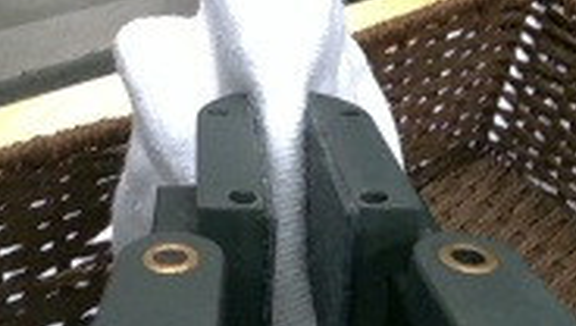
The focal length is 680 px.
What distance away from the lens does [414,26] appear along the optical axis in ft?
1.080

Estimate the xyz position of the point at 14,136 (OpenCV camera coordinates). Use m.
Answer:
(-0.175, -0.017, 0.416)

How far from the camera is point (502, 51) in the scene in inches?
15.01

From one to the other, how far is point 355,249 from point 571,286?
1.010ft

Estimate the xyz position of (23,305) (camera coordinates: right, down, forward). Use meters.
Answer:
(-0.108, 0.058, 0.270)

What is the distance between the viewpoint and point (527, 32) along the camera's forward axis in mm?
375

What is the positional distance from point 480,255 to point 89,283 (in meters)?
0.237

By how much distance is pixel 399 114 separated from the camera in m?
0.356

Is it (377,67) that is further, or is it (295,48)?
(377,67)

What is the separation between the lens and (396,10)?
579 millimetres

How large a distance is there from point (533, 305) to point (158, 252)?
3.7 centimetres

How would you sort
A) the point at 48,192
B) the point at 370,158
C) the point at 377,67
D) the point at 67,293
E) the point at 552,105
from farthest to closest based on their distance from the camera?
the point at 552,105
the point at 377,67
the point at 67,293
the point at 48,192
the point at 370,158

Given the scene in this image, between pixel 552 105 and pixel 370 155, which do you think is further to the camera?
pixel 552 105

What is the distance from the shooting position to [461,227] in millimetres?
377

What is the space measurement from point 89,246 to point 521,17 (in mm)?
251

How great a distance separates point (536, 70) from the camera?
37.9 cm

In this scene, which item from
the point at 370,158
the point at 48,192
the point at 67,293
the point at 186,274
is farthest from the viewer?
the point at 67,293

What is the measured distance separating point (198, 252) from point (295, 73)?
0.151ft

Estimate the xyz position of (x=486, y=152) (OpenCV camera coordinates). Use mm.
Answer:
(118, -7, 427)

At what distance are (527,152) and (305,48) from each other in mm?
321

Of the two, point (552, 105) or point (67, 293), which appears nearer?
point (67, 293)

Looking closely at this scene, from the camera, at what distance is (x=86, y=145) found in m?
0.245

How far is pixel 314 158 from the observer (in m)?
0.097
